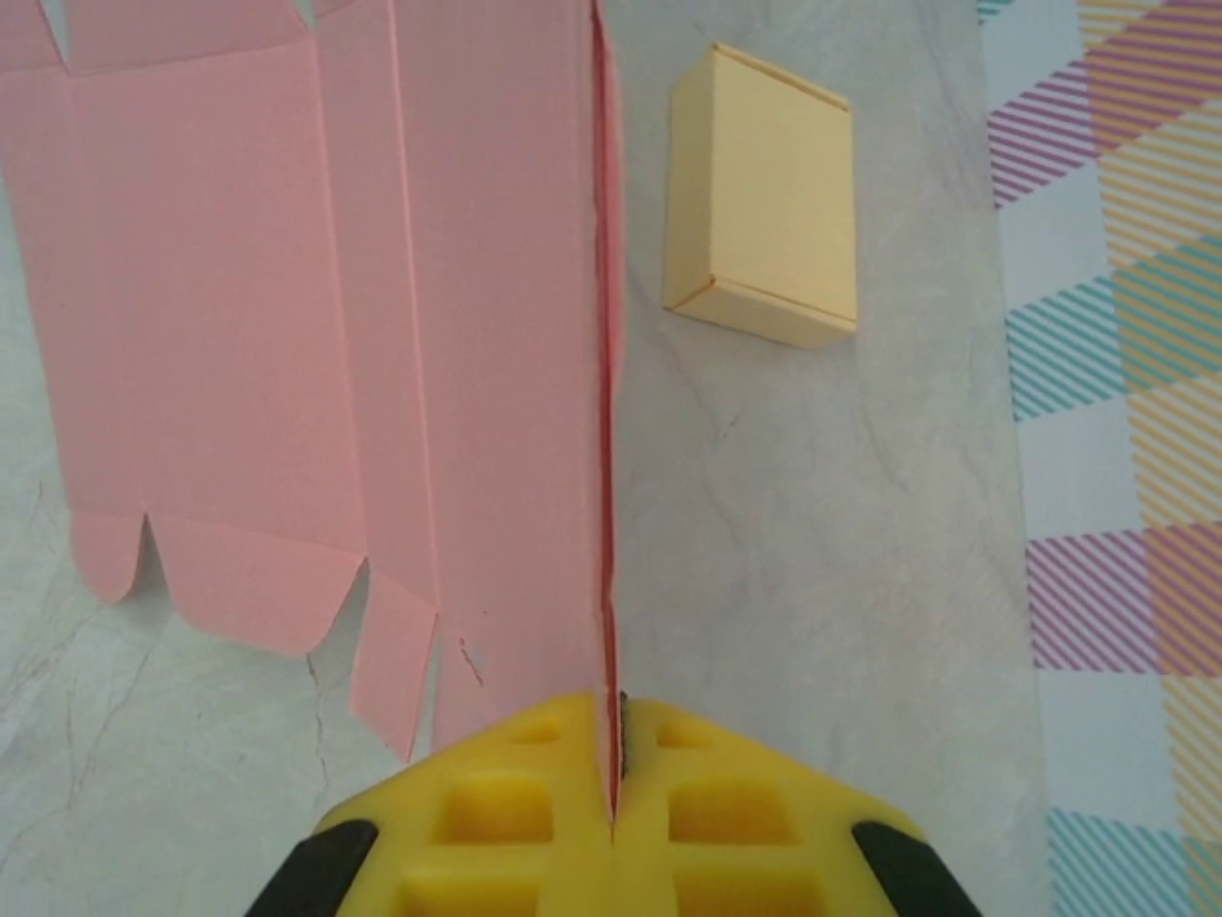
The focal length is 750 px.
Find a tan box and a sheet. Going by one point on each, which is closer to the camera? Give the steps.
Tan box: pixel (764, 191), depth ≈ 41.7 cm
Sheet: pixel (344, 325), depth ≈ 18.7 cm
Depths: 18.7 < 41.7
Closer to the camera: sheet
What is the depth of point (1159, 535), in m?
0.453
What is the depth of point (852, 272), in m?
0.437
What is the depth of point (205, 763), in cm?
28.3
